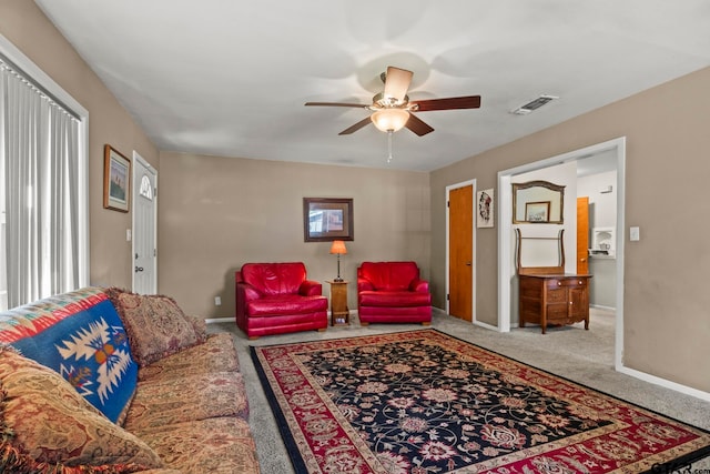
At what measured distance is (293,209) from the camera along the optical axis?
18.5 ft

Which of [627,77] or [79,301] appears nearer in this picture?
[79,301]

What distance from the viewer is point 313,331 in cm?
471

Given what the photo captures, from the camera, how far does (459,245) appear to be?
5.56 m

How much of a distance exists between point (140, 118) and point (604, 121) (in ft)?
14.7

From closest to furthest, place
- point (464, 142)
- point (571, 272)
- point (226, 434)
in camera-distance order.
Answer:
point (226, 434)
point (464, 142)
point (571, 272)

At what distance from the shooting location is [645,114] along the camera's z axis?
3035mm

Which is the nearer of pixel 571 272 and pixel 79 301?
pixel 79 301

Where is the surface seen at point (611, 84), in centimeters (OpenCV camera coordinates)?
(205, -121, 292)

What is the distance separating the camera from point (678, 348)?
9.25ft

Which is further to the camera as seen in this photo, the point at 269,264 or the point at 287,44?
the point at 269,264

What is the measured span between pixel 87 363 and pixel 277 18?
6.40 ft

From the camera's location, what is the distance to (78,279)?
2.43 m

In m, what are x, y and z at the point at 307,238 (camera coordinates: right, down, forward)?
(-0.73, 0.02, 5.69)

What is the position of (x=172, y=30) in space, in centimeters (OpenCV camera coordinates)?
(-110, -124, 220)

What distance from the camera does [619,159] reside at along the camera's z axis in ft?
10.6

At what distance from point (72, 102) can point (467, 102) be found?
258cm

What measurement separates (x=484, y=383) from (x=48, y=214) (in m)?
3.19

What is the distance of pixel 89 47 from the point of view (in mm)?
2369

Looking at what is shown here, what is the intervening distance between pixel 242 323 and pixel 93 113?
278cm

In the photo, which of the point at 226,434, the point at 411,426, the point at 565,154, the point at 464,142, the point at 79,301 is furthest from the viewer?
the point at 464,142

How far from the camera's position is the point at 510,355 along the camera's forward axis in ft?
12.1

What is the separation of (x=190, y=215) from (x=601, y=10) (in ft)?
16.1
